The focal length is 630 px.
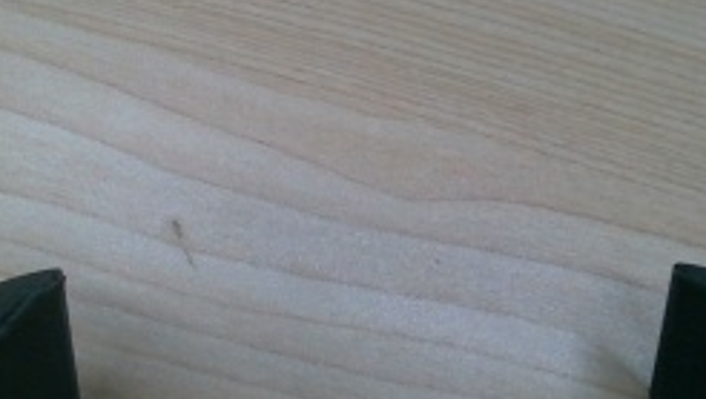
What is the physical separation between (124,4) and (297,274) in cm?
7.6

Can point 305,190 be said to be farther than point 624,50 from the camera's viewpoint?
No

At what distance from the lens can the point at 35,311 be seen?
0.071 metres

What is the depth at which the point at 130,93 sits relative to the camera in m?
0.127

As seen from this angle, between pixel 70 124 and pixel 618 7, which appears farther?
pixel 618 7

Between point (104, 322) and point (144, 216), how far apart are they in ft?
0.068

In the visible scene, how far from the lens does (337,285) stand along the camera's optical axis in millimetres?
111

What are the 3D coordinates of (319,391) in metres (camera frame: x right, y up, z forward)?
(-0.006, -0.032, 0.101)

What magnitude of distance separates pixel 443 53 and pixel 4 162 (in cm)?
9.2

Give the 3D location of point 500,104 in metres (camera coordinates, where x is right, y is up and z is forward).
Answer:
(0.030, 0.019, 0.132)

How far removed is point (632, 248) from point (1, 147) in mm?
121

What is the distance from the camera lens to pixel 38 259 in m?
0.108

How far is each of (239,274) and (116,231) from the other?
24 millimetres

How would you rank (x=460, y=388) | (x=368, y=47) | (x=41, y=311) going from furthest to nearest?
(x=368, y=47) → (x=460, y=388) → (x=41, y=311)

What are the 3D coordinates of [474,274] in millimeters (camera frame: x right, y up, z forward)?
(22, -14, 114)

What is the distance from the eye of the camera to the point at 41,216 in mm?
111

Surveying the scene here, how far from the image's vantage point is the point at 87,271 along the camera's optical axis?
10.8cm

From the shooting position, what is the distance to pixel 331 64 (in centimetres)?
13.5

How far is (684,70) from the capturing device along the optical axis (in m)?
0.140

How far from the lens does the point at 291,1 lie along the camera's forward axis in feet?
0.471

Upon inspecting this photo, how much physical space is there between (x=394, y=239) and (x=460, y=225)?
0.042ft

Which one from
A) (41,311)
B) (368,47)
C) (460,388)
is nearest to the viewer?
(41,311)

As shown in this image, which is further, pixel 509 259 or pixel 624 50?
pixel 624 50
